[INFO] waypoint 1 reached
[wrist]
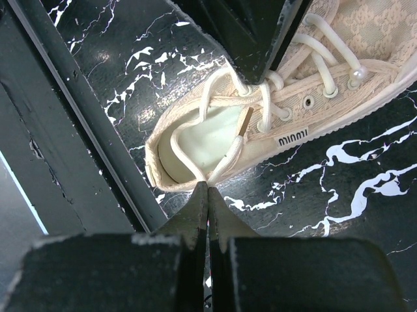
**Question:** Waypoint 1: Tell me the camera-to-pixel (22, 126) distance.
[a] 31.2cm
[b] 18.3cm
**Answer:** a

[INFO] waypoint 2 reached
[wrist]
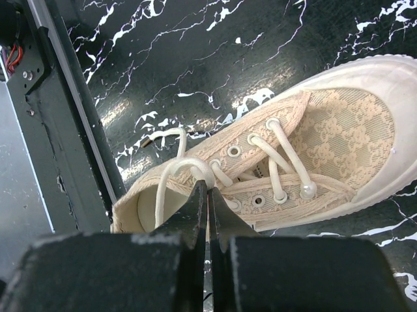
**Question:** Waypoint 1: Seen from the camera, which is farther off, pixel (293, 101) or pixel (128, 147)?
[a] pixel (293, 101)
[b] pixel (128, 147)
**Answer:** b

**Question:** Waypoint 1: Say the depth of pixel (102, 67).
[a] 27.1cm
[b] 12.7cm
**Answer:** a

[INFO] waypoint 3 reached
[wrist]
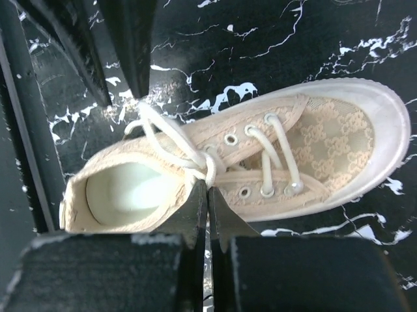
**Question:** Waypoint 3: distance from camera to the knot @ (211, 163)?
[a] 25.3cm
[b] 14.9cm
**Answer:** b

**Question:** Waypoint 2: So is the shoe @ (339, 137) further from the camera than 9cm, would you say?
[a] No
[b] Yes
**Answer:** b

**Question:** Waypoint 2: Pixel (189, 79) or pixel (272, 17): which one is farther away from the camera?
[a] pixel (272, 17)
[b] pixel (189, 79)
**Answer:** b

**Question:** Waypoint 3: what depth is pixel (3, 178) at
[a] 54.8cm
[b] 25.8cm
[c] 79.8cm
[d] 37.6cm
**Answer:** b

